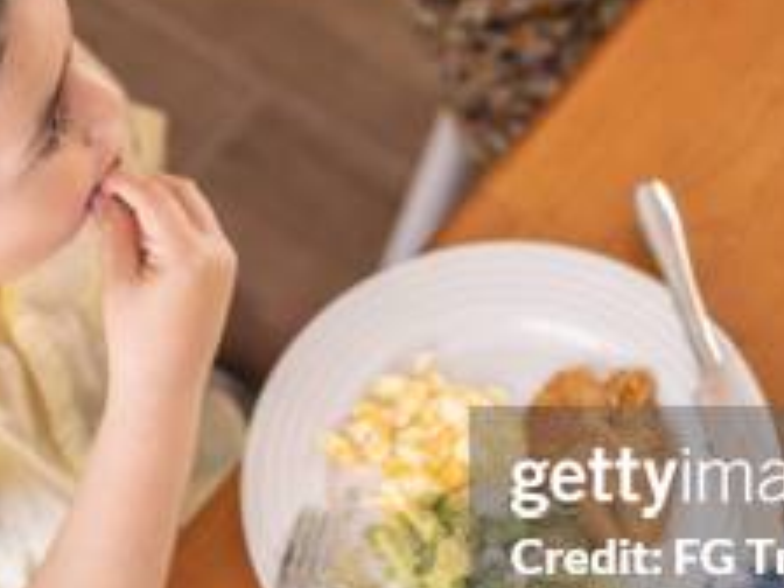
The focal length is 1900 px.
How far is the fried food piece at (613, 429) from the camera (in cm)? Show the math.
Endpoints: (596, 368), (596, 541)
Real size: about 9.3 cm
Apparent size = 541 - 368 = 173 px
Depth = focal length * real size / apparent size = 1900 * 9.3 / 173 = 102.1 cm
